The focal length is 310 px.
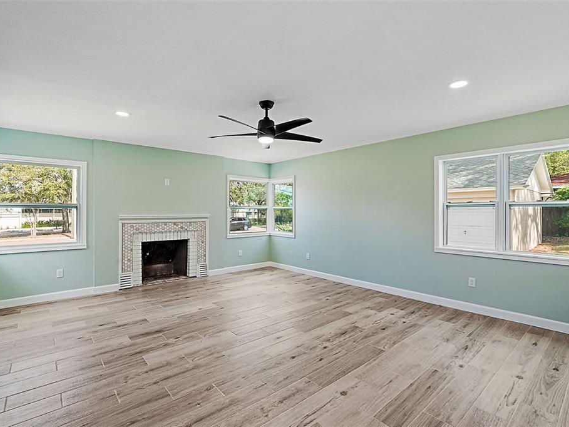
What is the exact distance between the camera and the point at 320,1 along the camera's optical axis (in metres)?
1.74

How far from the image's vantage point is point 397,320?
3.80 metres

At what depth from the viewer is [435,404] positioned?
2.19m

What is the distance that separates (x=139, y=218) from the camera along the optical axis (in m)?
5.49

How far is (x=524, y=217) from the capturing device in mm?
3842

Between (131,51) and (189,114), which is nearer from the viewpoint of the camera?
(131,51)

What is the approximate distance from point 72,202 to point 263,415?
463 cm

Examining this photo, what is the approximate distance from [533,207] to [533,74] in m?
1.80

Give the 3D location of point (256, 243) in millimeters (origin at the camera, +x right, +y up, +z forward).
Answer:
(-650, -713, 7147)

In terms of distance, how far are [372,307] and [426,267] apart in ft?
3.48

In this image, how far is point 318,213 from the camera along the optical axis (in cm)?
626

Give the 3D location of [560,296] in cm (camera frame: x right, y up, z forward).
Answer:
(311, -94, 346)

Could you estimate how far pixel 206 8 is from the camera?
1795mm

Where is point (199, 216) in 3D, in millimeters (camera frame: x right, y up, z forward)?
(-1725, -71, 6202)

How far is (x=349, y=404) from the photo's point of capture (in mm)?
2177

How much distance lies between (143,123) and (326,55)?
2.85 m

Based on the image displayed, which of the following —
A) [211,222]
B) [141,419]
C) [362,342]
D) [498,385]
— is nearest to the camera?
[141,419]

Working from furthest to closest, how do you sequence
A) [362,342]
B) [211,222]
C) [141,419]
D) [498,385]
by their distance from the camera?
[211,222], [362,342], [498,385], [141,419]

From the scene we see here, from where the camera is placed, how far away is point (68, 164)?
15.7ft

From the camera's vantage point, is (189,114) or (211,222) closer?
(189,114)

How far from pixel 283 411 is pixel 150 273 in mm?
4732

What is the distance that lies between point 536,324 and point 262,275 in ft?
14.5

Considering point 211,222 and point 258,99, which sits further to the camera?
point 211,222
